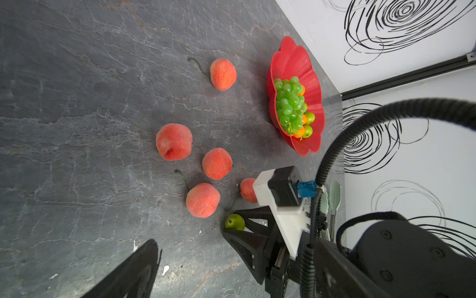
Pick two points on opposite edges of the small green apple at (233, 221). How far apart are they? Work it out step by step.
Actual size ~ 3.1 cm
Edge pixels: (225, 220), (245, 223)
Size in the image = sqrt((245 - 225)**2 + (223 - 220)**2) = 20 px
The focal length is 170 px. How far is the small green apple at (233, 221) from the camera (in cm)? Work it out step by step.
Distance from the camera = focal length * actual size / size in the image = 170 * 3.1 / 20 = 26.4 cm
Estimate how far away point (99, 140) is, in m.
0.170
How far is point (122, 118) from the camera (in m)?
0.185
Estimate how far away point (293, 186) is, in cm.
16.5
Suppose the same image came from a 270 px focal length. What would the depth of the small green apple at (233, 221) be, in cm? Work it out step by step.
Distance from the camera = focal length * actual size / size in the image = 270 * 3.1 / 20 = 41.9 cm
